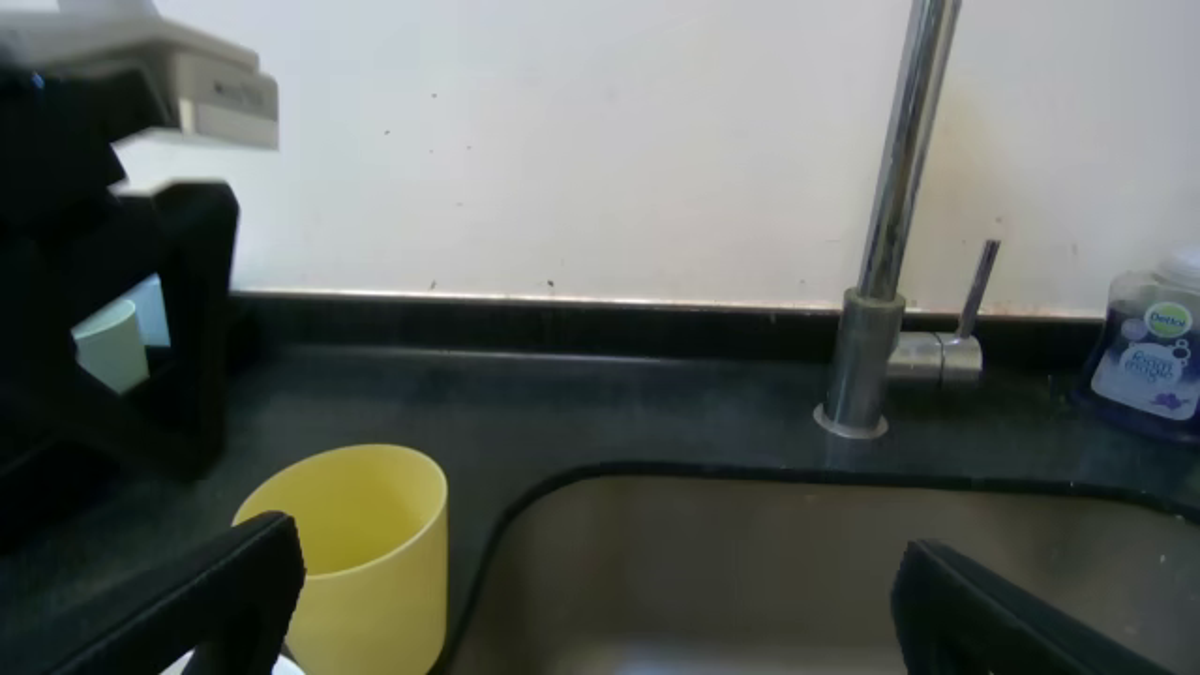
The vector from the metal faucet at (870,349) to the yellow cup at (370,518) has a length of 0.308m.
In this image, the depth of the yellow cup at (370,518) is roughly 0.266m.
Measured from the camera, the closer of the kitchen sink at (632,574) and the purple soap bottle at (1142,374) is the kitchen sink.
